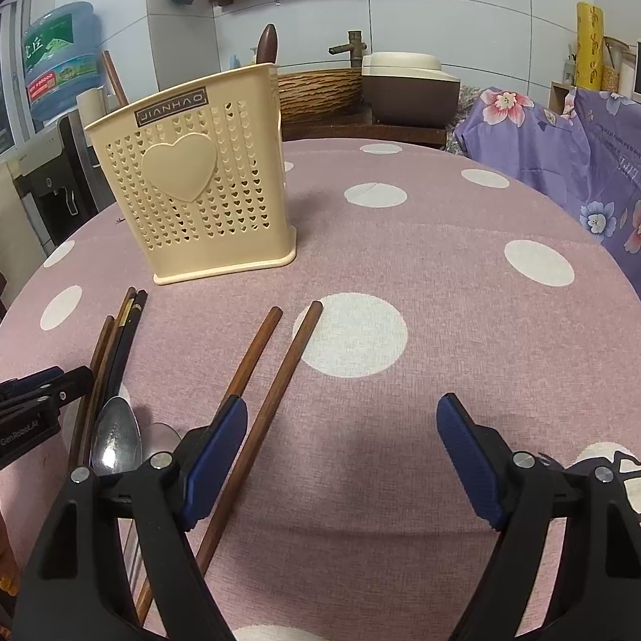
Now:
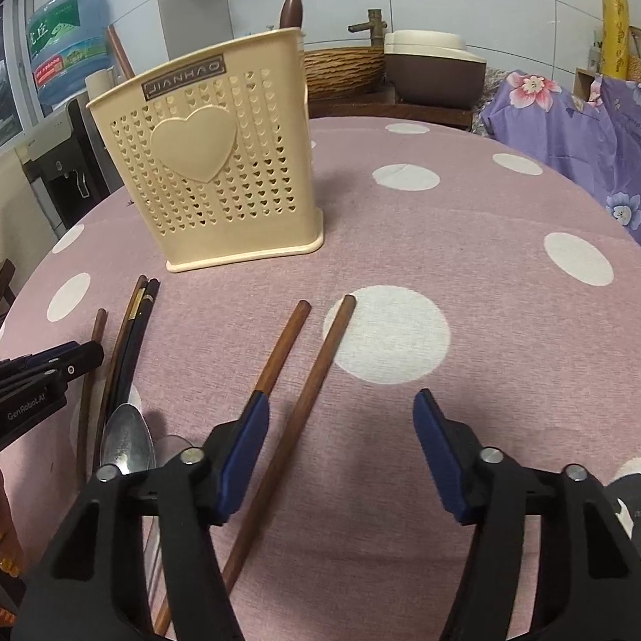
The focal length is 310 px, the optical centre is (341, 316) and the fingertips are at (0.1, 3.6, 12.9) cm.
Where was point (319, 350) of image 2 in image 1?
[288, 349]
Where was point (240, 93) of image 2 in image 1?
[220, 122]
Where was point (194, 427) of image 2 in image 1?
[177, 418]
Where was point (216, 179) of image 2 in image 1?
[199, 199]
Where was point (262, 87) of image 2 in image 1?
[239, 117]
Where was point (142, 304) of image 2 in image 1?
[131, 312]
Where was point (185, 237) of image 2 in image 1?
[171, 252]
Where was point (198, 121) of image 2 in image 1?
[183, 147]
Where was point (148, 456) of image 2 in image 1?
[135, 446]
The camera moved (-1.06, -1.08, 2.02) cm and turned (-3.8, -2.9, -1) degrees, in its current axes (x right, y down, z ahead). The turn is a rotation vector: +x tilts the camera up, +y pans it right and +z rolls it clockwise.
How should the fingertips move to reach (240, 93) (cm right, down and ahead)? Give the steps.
Same point in image 1: (220, 122)
Lens distortion: too large to triangulate
Depth ~ 12.8 cm
Right of the camera ~ -5.4 cm
Down from the camera ~ -12.0 cm
From the fingertips = (right, down, depth) - fingertips = (-5.4, -12.0, 12.8) - (0.1, 3.6, 12.9) = (-5.5, -15.6, -0.1) cm
Between the fingers? no
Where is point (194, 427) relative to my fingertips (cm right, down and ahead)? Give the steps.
Same point in image 1: (177, 418)
Lens distortion: large, but it has little effect on this depth
Corrected for the turn = (177, 418) rotated by (3.8, 2.9, 1) degrees = (198, 391)
Shift in y = 391 - 427 = -36 px
Pixels from centre = 391 - 316 = 75 px
Depth = (focal length * move down - pixels from centre * move ahead) / shift = (310 * (-1.08) - 75 * 2.02) / (-36) = (-334.8 - 151.5) / (-36) = -486.3 / (-36) = 13.5 cm
Right of the camera ~ -7.4 cm
Down from the camera ~ 5.5 cm
From the fingertips = (right, down, depth) - fingertips = (-7.4, 5.5, 13.5) - (0.1, 3.6, 12.9) = (-7.5, 1.9, 0.6) cm
Between the fingers? no
